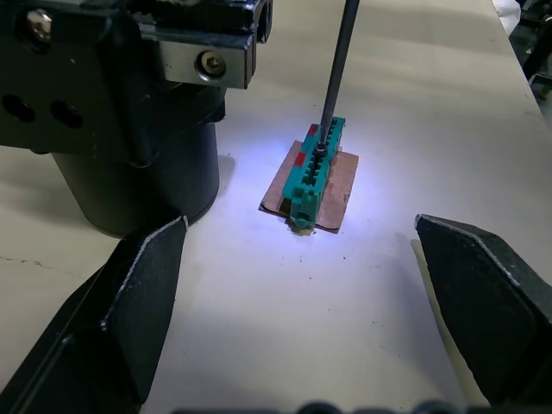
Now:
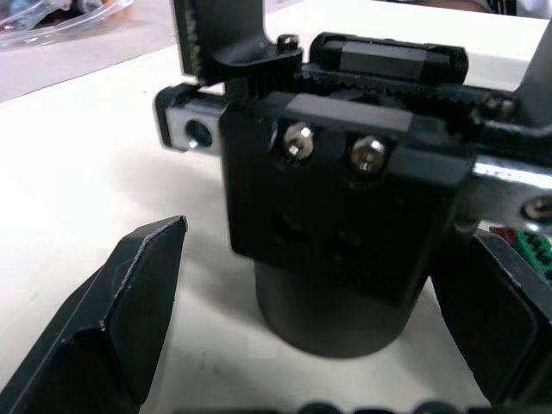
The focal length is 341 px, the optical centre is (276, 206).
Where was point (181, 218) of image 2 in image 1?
on the gripper
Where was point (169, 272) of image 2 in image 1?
on the gripper
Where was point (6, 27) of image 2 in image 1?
out of view
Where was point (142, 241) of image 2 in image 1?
on the gripper
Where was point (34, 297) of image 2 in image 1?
out of view
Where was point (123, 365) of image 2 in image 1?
on the gripper
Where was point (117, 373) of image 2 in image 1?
on the gripper
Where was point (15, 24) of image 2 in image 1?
out of view
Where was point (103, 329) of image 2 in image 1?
on the gripper
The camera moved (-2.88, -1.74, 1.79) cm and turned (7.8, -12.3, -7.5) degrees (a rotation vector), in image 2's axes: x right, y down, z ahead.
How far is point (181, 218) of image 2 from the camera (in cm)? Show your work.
Same point in image 1: it moves with the camera, so can't triangulate
Estimated depth ≈ 9.2 cm
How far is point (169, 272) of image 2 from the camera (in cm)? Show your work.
Same point in image 1: it moves with the camera, so can't triangulate
Estimated depth ≈ 8.3 cm
